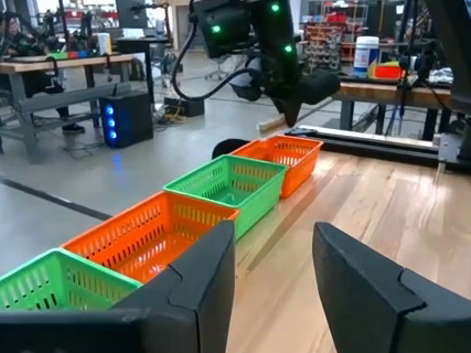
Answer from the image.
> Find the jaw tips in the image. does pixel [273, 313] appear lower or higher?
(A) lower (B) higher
(A)
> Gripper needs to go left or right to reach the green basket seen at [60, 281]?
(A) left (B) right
(A)
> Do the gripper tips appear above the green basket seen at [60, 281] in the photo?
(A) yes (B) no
(A)
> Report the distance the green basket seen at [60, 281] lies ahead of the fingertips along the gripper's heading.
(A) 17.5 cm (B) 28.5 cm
(A)
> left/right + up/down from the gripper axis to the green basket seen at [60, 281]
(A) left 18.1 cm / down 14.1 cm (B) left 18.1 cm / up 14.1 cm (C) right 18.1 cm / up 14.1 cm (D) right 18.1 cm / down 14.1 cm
(A)
